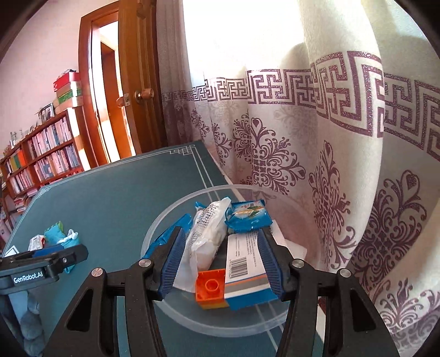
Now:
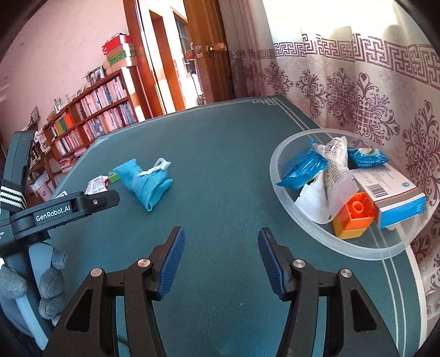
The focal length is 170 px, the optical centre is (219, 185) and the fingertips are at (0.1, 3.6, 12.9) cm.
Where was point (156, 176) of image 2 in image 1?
[69, 245]
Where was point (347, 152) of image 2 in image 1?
[225, 217]
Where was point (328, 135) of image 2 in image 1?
[220, 193]
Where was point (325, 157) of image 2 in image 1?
[194, 228]
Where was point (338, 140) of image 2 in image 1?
[213, 207]
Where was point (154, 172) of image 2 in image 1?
[68, 240]
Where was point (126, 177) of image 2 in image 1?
[53, 242]
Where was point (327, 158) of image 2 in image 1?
[194, 230]
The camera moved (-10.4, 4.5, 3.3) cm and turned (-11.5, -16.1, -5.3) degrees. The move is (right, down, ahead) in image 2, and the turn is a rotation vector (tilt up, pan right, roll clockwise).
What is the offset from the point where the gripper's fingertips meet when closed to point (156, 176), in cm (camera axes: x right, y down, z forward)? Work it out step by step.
Same point in image 1: (69, 245)
Lens distortion: too large to triangulate
Estimated depth ≈ 22.2 cm
Right of the camera ≈ -8.8 cm
Down from the camera ≈ -1.2 cm
From the fingertips = (right, down, depth) − fingertips = (-8.8, -1.2, 22.2) − (0.1, 3.6, 12.9) = (-8.9, -4.8, 9.3) cm
Between the fingers? no
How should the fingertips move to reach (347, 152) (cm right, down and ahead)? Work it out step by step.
Same point in image 1: (225, 217)
Lens distortion: too large to triangulate
Estimated depth ≈ 17.2 cm
Right of the camera ≈ 16.7 cm
Down from the camera ≈ -4.3 cm
From the fingertips = (right, down, depth) − fingertips = (16.7, -4.3, 17.2) − (0.1, 3.6, 12.9) = (16.6, -7.9, 4.3) cm
Between the fingers? no
